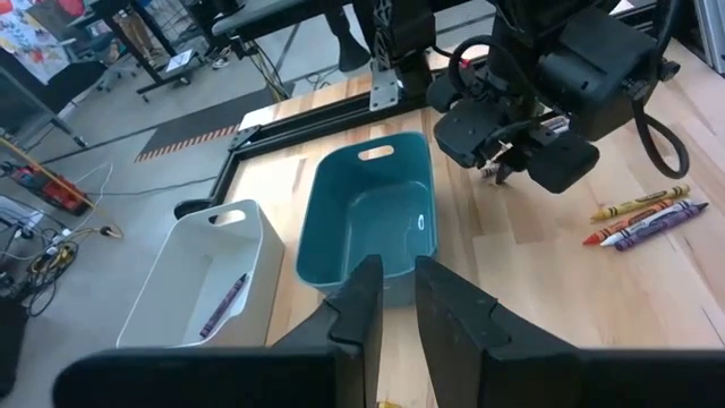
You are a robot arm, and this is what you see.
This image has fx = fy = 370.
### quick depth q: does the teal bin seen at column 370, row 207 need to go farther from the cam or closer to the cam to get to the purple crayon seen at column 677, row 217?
closer

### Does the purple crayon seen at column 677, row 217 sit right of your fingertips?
yep

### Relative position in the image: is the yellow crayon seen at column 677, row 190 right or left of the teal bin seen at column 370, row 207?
right

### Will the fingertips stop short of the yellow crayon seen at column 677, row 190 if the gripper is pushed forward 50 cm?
nope

